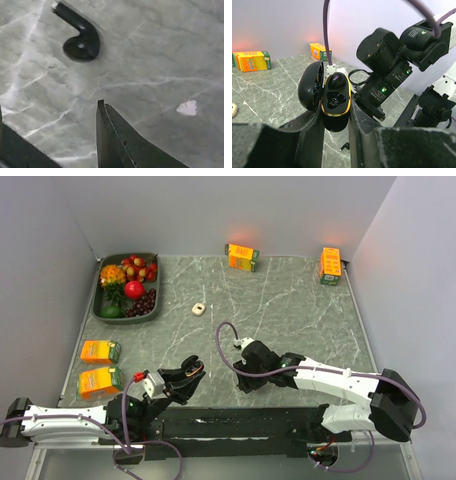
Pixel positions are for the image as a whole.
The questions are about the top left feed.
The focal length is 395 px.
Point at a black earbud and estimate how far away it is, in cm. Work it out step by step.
Position in the image: (80, 43)
Endpoints: (72, 8), (86, 61)
Size in the image = sqrt((86 - 72)^2 + (61 - 8)^2) = 55 px
Actual size: about 2.7 cm
Depth = focal length * actual size / size in the image = 395 * 2.7 / 55 = 19.4 cm
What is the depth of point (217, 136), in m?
0.19
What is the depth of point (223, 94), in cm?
18.5
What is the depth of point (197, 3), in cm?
17.4
